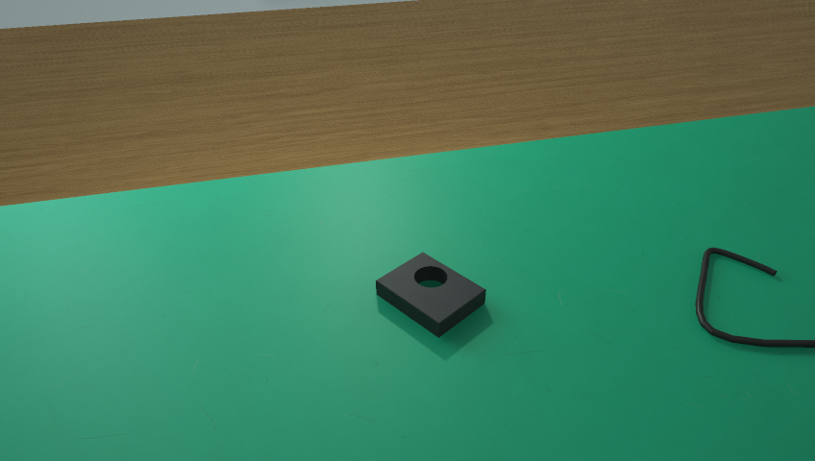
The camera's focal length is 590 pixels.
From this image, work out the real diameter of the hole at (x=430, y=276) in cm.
3 centimeters.
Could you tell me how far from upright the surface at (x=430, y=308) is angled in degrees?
89°.
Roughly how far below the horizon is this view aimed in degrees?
35°.
